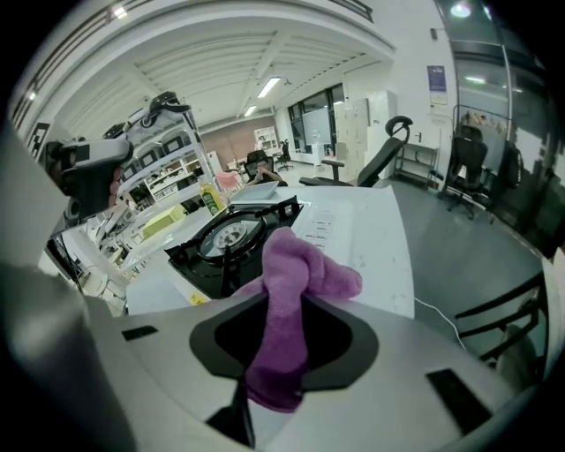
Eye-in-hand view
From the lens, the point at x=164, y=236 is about 1.416m away.
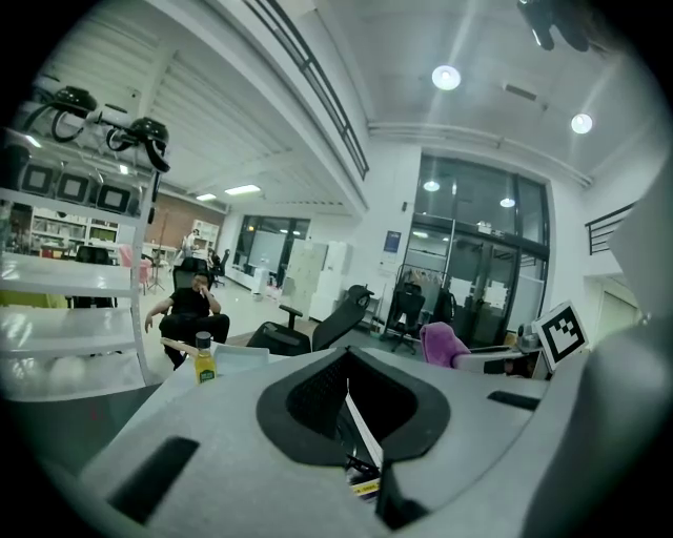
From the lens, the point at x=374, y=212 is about 3.392m away.
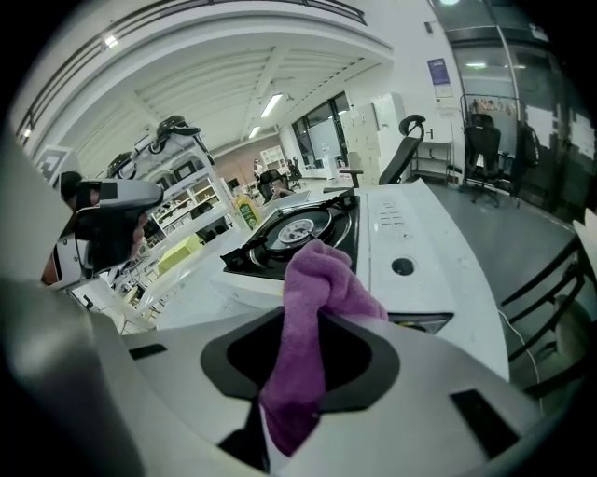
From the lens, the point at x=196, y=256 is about 1.552m away.
